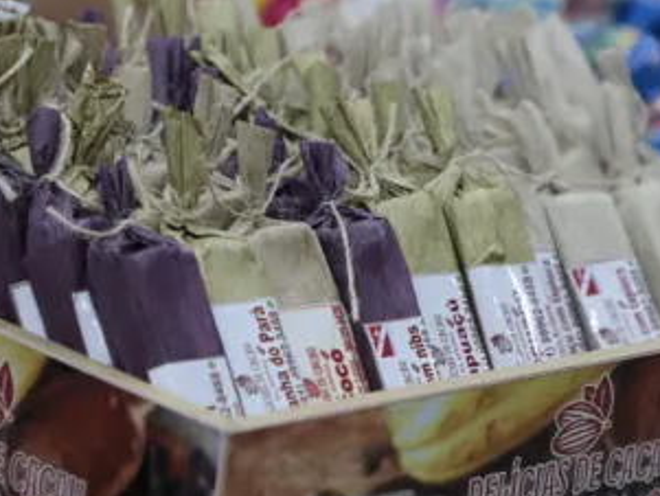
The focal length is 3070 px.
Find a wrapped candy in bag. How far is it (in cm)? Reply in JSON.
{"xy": [235, 273], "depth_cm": 106.0}
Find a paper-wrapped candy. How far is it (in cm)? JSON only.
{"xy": [154, 303], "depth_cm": 104.0}
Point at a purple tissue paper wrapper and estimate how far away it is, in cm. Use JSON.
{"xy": [53, 233], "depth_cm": 105.7}
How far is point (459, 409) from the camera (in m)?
1.071
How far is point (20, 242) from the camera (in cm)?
108.5
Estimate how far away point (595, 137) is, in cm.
122.3
